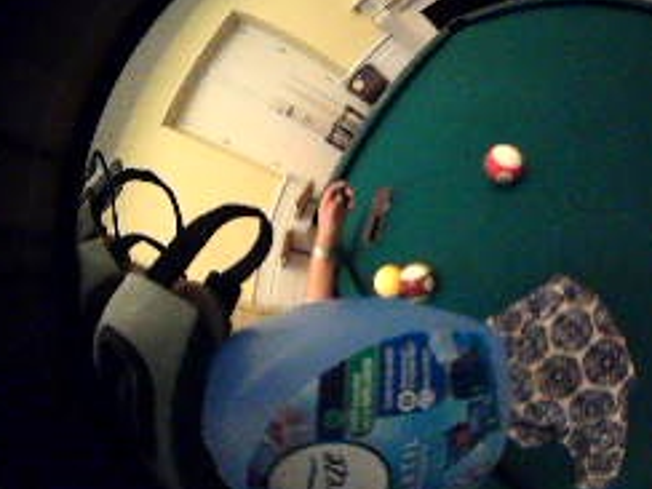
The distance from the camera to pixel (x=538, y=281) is 16.0 centimeters.
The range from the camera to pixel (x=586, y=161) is 11.1 centimeters.
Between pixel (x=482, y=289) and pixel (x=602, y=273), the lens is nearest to pixel (x=602, y=273).
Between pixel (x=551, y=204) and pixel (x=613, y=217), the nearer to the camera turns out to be pixel (x=613, y=217).
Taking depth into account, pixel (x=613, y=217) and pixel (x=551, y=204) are 8.7 centimeters apart.
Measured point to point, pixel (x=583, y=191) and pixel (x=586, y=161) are 4.7 centimeters apart.
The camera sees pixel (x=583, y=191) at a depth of 11.5 centimeters.
